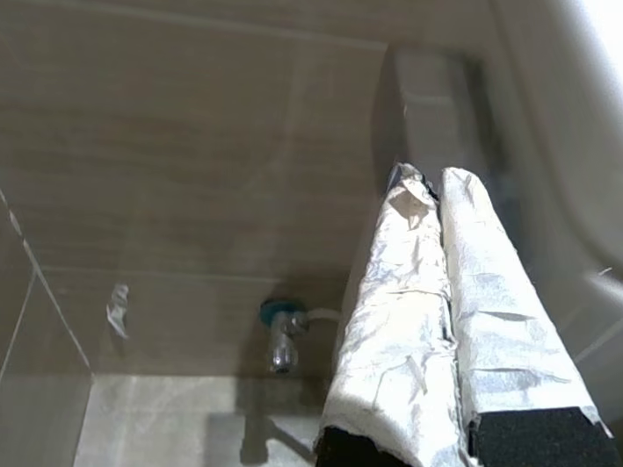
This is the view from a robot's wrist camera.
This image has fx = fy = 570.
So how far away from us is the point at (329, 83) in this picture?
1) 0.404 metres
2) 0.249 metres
1

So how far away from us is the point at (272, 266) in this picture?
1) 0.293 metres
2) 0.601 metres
2

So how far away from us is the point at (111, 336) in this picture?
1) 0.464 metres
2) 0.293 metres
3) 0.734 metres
3

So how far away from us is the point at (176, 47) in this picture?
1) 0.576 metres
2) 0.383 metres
2

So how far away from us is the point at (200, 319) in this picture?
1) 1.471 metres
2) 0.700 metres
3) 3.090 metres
2

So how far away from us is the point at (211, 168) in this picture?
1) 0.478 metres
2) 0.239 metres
1

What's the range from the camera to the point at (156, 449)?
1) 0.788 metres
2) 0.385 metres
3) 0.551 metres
1

